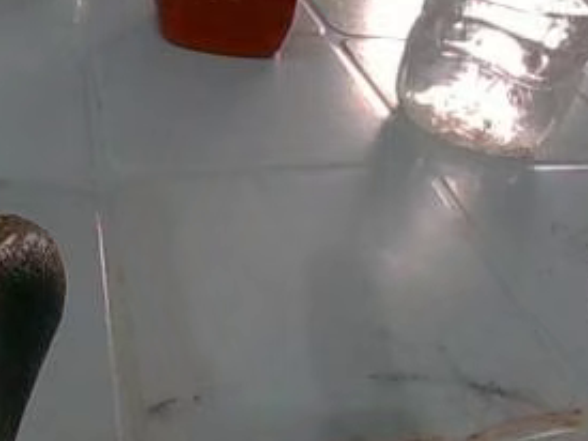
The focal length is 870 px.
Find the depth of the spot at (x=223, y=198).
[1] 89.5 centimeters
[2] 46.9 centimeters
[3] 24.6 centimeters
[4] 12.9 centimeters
[3] 24.6 centimeters

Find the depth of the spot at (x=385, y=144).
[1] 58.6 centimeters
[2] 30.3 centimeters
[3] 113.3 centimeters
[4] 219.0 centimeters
[2] 30.3 centimeters

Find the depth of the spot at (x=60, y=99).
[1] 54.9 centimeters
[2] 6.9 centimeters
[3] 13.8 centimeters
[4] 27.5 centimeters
[4] 27.5 centimeters

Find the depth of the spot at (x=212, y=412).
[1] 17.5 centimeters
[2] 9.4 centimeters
[1] 17.5 centimeters

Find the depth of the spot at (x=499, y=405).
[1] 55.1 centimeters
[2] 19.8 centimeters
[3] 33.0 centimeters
[2] 19.8 centimeters

